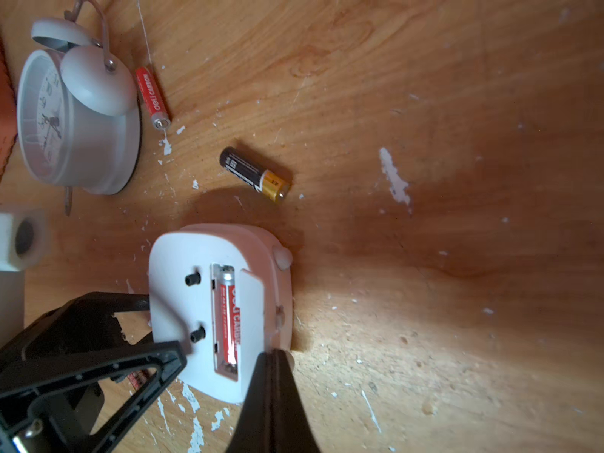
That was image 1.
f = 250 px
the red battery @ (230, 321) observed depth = 13.3 centimeters
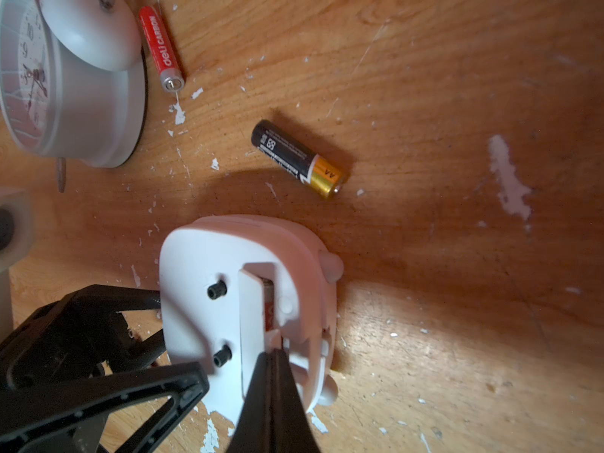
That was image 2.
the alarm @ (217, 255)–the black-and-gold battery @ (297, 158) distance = 5.3 centimeters
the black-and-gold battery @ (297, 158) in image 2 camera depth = 11.4 centimeters
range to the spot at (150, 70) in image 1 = 19.9 centimeters
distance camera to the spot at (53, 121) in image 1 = 19.1 centimeters
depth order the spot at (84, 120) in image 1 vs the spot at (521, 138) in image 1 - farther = The spot at (84, 120) in image 1
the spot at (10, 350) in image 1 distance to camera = 12.6 centimeters
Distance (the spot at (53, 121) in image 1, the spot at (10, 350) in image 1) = 16.9 centimeters
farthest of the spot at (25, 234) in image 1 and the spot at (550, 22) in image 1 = The spot at (25, 234) in image 1
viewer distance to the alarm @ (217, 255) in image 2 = 10.7 centimeters
